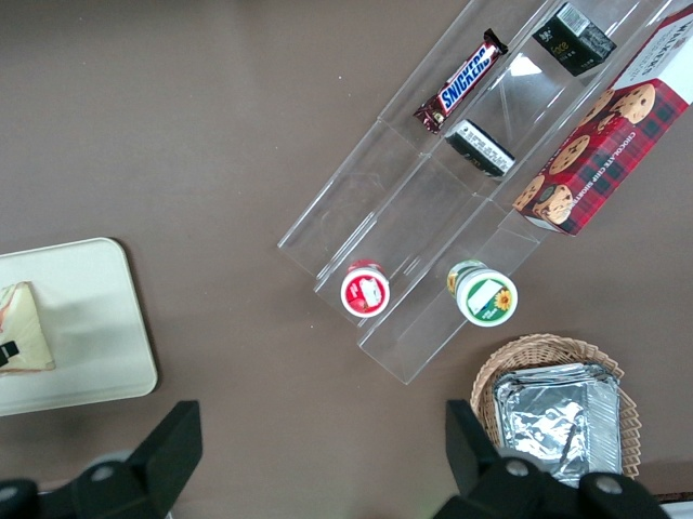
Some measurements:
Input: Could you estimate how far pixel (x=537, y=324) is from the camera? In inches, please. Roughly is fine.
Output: 25 inches or so.
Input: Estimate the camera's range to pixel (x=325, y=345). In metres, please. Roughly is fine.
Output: 0.65 metres, roughly.
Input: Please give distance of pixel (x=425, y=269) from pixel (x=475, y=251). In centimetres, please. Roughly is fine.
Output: They're about 10 centimetres apart.
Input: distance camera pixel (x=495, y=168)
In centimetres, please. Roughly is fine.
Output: Close to 45 centimetres.
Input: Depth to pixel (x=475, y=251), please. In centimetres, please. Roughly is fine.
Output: Roughly 49 centimetres from the viewpoint.
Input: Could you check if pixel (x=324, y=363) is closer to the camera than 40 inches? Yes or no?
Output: Yes
